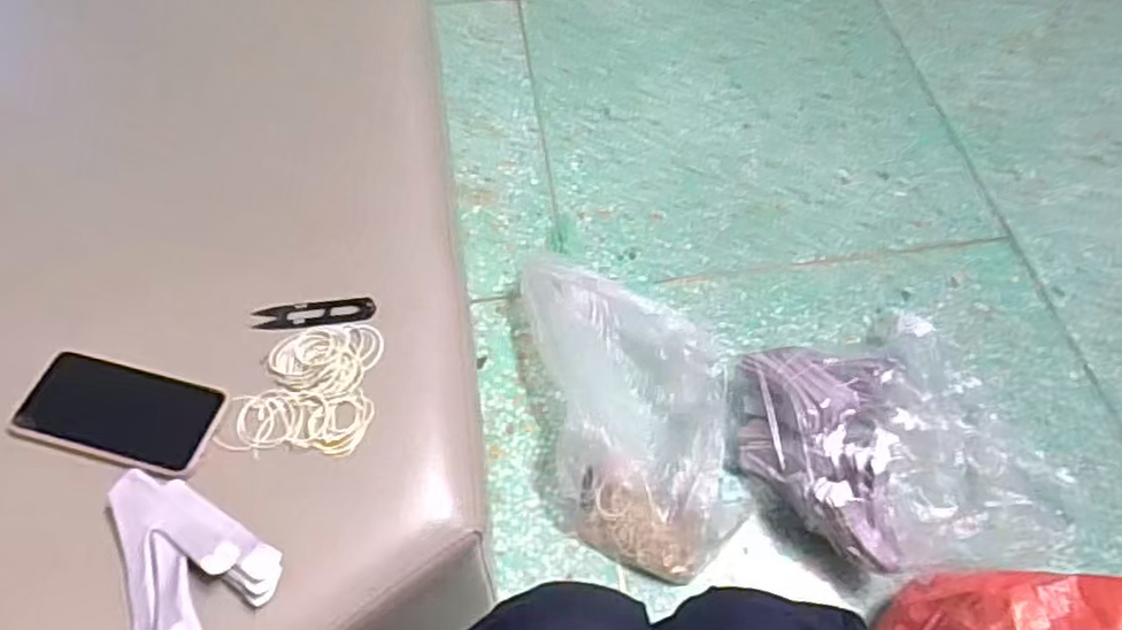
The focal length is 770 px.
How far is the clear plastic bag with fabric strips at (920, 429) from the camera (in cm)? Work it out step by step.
Endpoints: (737, 465), (1045, 465)
Real size ~ 39.7 cm
Size in the image = 1045 - 737 = 308 px
Depth = focal length * real size / size in the image = 770 * 39.7 / 308 = 99.3 cm
